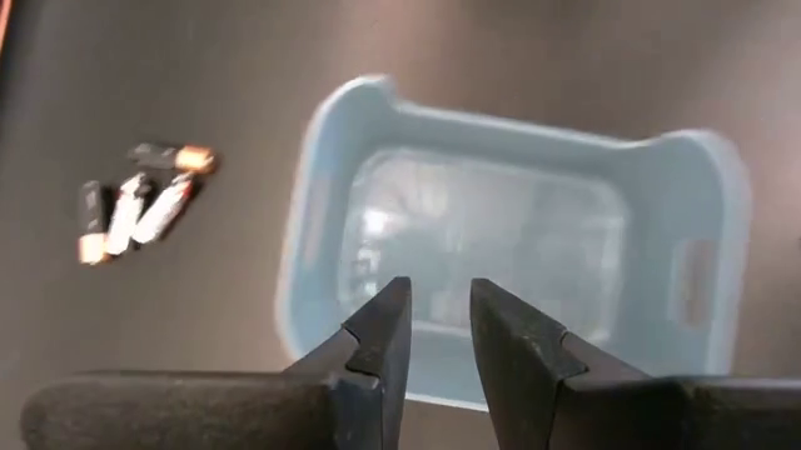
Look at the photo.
the blue bin at pixel [446, 198] side relative to gripper (left/right):
right
remaining stroke from the gripper tips to the blue bin at pixel [446, 198]:
0.158 m
the silvery-white battery at pixel [173, 198] camera depth:
0.252 m
the silvery-white battery at pixel [173, 198] horizontal side vs hand:
left
